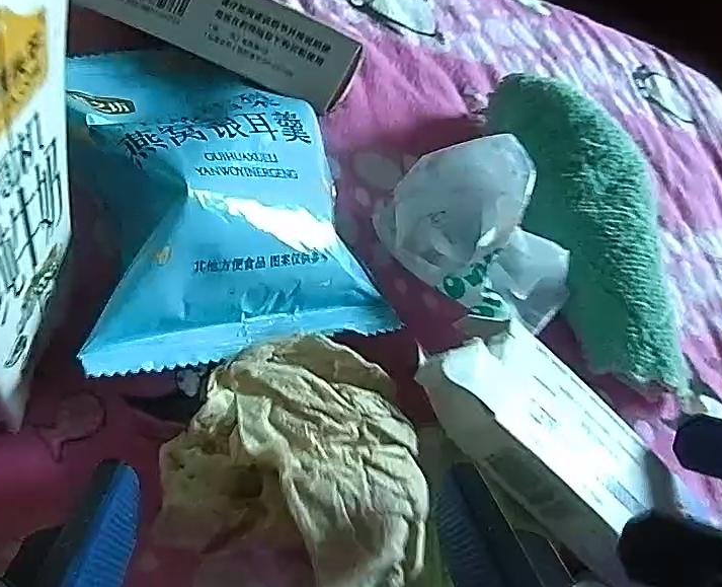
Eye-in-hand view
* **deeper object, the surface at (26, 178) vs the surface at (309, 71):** The surface at (309, 71)
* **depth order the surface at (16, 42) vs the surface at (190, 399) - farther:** The surface at (190, 399)
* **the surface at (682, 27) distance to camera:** 1394 millimetres
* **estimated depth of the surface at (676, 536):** 120 millimetres
